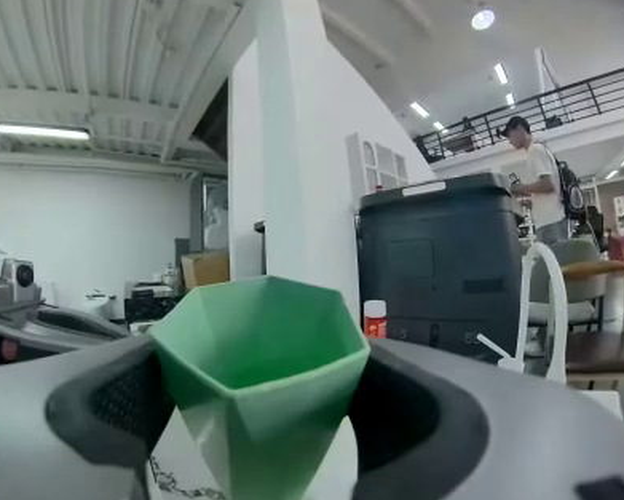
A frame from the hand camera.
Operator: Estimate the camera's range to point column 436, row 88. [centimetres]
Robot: It's 464.5 cm away.
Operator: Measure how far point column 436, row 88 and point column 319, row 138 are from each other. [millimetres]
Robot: Just about 5844 mm.
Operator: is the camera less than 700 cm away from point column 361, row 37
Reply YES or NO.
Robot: YES
